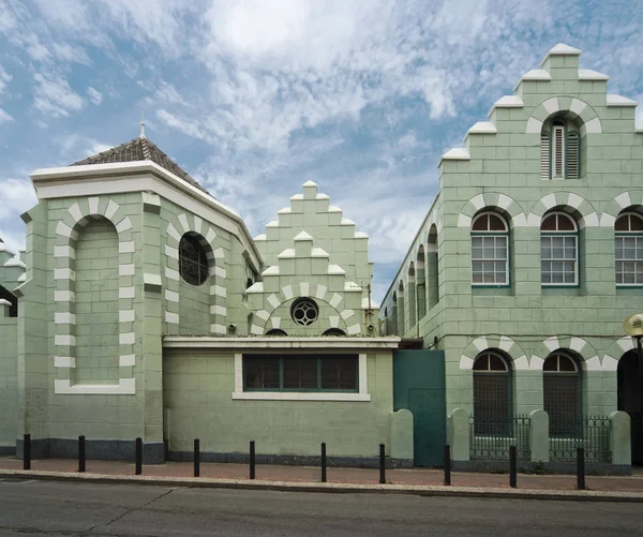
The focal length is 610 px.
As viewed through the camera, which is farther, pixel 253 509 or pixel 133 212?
pixel 133 212

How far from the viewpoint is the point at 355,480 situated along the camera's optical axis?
13.8 meters

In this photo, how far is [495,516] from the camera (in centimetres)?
1098

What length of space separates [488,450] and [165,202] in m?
11.2

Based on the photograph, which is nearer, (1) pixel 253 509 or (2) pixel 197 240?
(1) pixel 253 509

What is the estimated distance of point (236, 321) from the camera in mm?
20422

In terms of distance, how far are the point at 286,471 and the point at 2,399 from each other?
8.68 metres

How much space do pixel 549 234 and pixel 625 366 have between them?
544cm

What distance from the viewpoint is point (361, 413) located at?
16094mm

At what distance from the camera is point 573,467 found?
51.5 ft

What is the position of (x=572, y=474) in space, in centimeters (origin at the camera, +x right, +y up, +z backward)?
(646, -529, -1559)

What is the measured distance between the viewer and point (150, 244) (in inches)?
651

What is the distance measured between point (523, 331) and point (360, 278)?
8.96 metres

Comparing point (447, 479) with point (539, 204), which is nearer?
point (447, 479)

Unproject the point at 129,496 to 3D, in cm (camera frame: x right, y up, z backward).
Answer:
(-384, -456, -1210)

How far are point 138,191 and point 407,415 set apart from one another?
30.9 ft

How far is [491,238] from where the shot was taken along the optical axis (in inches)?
675

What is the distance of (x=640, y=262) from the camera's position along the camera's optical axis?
55.8 ft

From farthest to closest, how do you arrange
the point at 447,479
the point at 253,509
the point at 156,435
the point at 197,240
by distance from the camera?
the point at 197,240
the point at 156,435
the point at 447,479
the point at 253,509

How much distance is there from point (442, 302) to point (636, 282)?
544 cm

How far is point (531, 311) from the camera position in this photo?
54.2 ft

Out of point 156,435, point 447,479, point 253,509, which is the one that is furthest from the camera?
point 156,435

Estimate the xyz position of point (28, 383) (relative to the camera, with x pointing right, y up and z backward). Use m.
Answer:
(-7.87, -3.08, -16.28)
